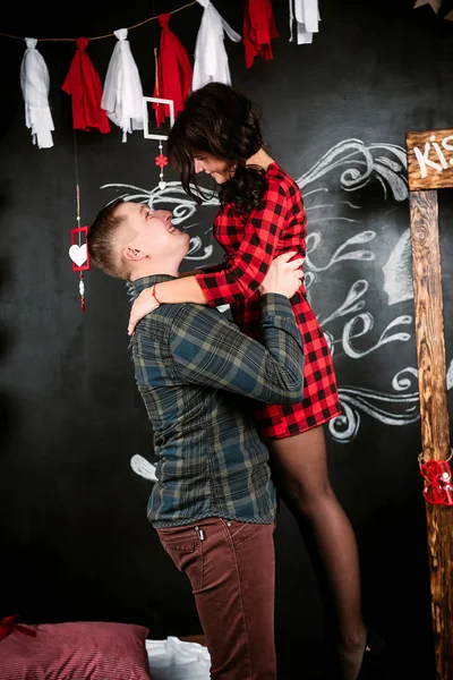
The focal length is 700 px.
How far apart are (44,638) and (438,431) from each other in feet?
5.25

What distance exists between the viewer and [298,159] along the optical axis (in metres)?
2.90

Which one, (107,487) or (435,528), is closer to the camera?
(435,528)

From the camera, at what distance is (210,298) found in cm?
186

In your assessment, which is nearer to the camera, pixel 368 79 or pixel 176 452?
pixel 176 452

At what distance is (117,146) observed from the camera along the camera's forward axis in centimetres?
311

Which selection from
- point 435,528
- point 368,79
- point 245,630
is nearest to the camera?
point 245,630

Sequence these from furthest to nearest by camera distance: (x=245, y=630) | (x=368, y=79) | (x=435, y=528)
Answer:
(x=368, y=79) > (x=435, y=528) > (x=245, y=630)

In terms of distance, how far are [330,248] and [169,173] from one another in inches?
30.8

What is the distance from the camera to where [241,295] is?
6.16ft

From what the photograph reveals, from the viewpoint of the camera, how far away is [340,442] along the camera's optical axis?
2912 millimetres

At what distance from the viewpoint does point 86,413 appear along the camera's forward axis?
3186 mm

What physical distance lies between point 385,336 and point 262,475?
1.19m

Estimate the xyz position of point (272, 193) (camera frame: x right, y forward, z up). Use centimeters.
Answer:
(13, 193, 40)

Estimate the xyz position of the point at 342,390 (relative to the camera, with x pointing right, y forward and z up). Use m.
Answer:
(0.48, 2.91, -0.21)

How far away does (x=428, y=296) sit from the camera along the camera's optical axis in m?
2.19

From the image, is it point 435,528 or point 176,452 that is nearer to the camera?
point 176,452

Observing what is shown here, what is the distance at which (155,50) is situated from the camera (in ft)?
9.53

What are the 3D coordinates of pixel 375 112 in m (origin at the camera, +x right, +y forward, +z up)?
(0.60, 2.82, 0.92)

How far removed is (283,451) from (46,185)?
1836 millimetres

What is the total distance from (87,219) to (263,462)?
169cm

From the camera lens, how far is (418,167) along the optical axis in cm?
214

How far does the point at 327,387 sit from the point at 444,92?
1419mm
